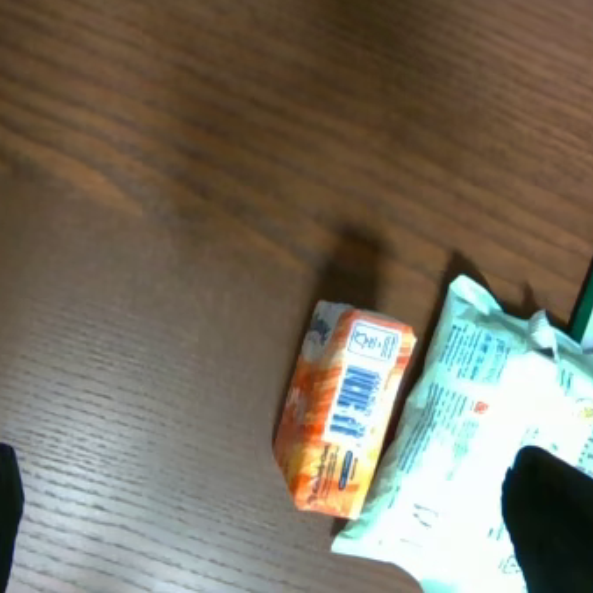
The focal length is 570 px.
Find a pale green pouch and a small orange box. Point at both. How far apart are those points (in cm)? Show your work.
Pale green pouch: at (509, 393), depth ≈ 23.4 cm
Small orange box: at (357, 346), depth ≈ 20.3 cm
Offset in the image plane ≈ 7.2 cm
Depth offset = 23.4 - 20.3 = 3.1 cm
Total distance = √(offset in the image plane² + depth offset²) = √(7.2² + 3.1²) = 7.8 cm
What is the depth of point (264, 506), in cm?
25.5
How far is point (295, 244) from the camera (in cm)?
25.3
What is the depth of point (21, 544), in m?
0.245
